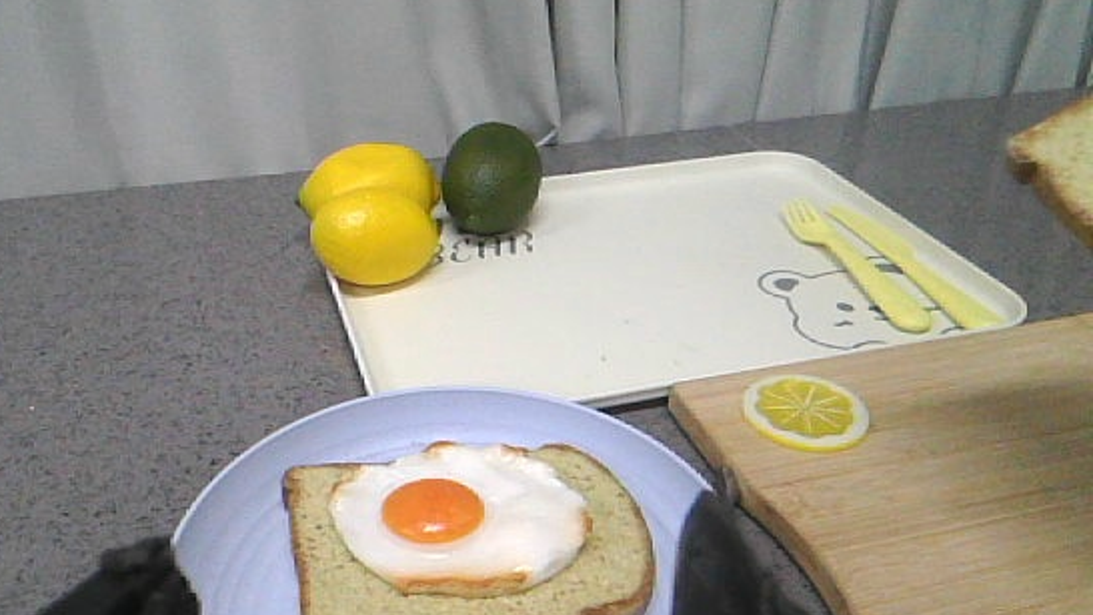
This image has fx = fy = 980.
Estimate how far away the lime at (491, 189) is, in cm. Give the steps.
Actual size ≈ 7.2 cm
Endpoints: (491, 123), (491, 233)
Size in the image = 233 - 123 = 110 px
Depth = focal length * actual size / size in the image = 980 * 7.2 / 110 = 64.1 cm
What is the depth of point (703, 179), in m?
0.732
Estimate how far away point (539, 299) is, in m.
0.592
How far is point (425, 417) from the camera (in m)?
0.461
